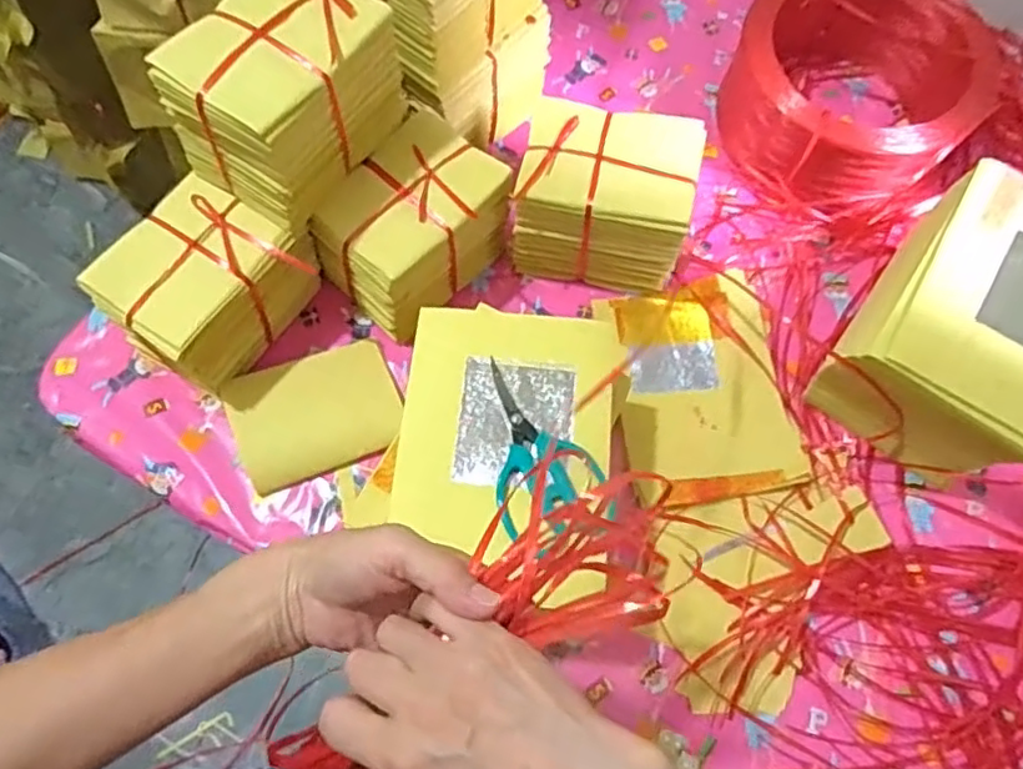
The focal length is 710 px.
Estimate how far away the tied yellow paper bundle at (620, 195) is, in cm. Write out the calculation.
Edges: (515, 182), (693, 211)
Physical span: about 18.4 cm
Span in the image = sqrt((693 - 515)^2 + (211 - 182)^2) = 180 px
Distance = focal length * physical span / span in the image = 710 * 18.4 / 180 = 72.6 cm
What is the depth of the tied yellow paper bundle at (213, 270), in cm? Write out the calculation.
Edges: (169, 368), (306, 231)
Physical span: about 18.5 cm
Span in the image = sqrt((306 - 169)^2 + (368 - 231)^2) = 194 px
Distance = focal length * physical span / span in the image = 710 * 18.5 / 194 = 67.7 cm
